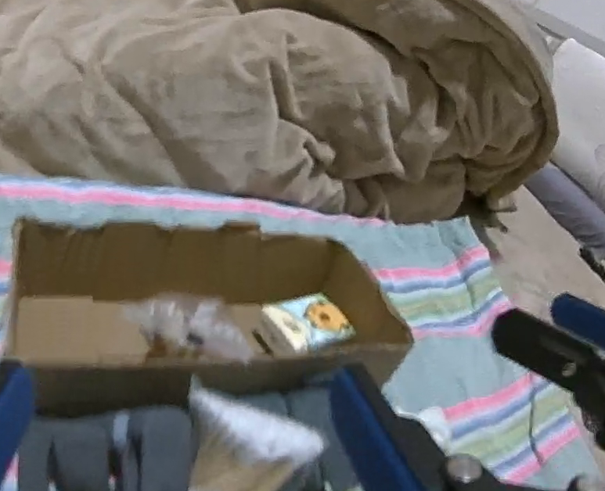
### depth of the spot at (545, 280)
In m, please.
0.816 meters

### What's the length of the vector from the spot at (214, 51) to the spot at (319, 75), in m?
0.120 meters

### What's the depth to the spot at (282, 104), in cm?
49.8 centimeters

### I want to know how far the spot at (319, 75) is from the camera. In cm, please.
50.9 centimeters

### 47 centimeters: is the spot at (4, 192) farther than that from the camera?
no

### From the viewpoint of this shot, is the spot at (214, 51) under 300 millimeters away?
no

